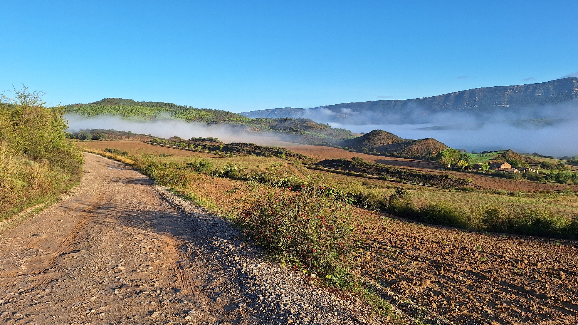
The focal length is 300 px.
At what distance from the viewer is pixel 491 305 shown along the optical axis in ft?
23.0

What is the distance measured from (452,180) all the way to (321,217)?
54.8m

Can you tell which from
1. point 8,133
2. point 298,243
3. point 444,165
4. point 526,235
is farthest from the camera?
point 444,165

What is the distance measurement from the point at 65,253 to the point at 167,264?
2311 millimetres

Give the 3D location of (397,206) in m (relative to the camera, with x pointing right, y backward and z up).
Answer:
(7.78, -21.61, -3.13)

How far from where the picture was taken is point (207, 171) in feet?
89.5

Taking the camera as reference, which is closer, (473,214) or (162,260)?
(162,260)

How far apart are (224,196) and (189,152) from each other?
47488 mm

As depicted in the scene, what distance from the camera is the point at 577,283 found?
8.81 meters

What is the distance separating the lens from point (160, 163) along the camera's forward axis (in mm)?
27438

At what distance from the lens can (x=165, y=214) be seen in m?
10.7

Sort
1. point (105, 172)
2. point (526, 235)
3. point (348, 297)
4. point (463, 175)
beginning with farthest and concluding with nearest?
1. point (463, 175)
2. point (105, 172)
3. point (526, 235)
4. point (348, 297)

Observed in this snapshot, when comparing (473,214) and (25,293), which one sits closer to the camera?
(25,293)

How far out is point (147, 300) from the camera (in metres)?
4.52

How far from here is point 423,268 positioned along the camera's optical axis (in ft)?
30.5

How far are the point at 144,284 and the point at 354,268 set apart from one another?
5330 millimetres

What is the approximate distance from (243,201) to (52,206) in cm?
771

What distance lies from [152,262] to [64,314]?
2.09 metres

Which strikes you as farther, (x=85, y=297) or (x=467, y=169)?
(x=467, y=169)

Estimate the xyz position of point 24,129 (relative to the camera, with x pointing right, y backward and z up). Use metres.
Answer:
(-12.60, -14.38, 1.57)

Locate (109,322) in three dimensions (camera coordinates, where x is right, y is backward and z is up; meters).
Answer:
(-2.31, -3.89, -2.06)

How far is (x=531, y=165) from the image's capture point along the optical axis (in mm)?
78000

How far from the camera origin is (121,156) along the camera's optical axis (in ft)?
136
